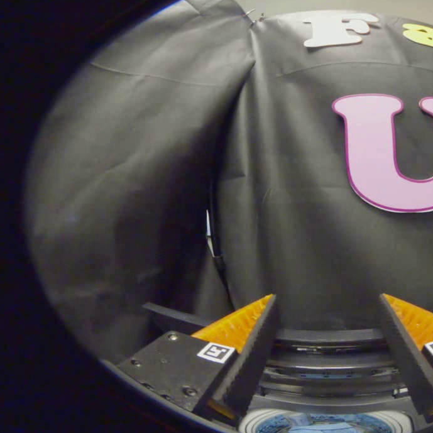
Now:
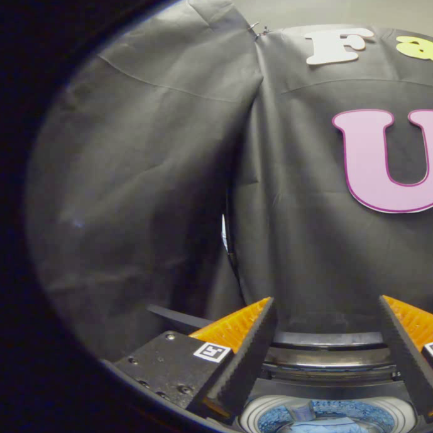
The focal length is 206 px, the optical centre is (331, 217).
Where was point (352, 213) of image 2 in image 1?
[353, 211]
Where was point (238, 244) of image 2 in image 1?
[224, 247]
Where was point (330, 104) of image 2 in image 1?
[330, 88]
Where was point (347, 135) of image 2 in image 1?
[349, 122]
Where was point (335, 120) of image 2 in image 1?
[336, 105]
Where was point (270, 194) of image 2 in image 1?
[259, 189]
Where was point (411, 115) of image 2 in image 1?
[423, 103]
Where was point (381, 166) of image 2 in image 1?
[388, 158]
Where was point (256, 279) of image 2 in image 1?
[245, 285]
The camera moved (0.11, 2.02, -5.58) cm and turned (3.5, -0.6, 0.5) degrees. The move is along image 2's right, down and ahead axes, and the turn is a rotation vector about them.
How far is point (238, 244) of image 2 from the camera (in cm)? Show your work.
Same point in image 1: (224, 247)
Lens distortion: too large to triangulate
Estimated depth ≈ 39.5 cm
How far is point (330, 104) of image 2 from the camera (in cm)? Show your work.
Same point in image 1: (330, 88)
Lens distortion: too large to triangulate
Estimated depth ≈ 42.0 cm
